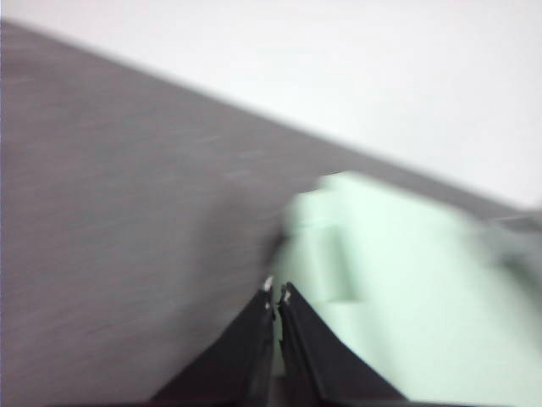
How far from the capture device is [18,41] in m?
0.59

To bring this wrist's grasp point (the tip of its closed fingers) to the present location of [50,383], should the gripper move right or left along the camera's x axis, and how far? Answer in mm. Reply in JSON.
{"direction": "left", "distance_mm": 124}

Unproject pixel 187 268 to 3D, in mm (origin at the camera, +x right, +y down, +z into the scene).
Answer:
(-76, 54, 323)

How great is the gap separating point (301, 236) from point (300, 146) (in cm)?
42.7

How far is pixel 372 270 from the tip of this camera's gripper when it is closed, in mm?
154

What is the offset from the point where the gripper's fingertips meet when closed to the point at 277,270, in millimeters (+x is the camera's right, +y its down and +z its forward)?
(-1, 26, 201)

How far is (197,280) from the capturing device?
317 millimetres

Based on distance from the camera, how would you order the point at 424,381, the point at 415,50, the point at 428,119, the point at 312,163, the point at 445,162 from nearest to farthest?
the point at 424,381 → the point at 312,163 → the point at 415,50 → the point at 428,119 → the point at 445,162

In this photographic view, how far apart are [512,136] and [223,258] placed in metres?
0.72

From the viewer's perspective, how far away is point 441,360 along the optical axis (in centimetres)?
21.9

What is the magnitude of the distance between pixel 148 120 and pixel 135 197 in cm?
19.9

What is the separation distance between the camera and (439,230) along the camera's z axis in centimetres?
35.2

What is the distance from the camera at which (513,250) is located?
0.33 m

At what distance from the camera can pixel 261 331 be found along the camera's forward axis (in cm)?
9.1

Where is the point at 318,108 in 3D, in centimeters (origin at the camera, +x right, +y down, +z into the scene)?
(7.6, -17.8, 72.1)

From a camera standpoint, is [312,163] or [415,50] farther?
[415,50]

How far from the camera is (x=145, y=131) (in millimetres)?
505

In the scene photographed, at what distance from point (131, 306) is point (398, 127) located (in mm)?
633

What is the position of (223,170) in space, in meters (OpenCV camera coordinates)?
(-0.069, -0.043, 0.498)

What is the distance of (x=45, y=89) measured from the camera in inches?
19.59

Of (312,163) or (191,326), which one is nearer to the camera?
(191,326)

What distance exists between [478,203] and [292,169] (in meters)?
0.43

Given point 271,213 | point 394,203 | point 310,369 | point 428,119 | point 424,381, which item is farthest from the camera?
point 428,119

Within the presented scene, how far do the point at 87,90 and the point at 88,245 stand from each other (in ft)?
1.08

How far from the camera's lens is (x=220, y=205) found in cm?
42.6

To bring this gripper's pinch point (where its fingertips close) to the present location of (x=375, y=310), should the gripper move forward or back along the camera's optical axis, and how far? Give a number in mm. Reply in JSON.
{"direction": "forward", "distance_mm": 108}

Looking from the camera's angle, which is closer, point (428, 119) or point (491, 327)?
point (491, 327)
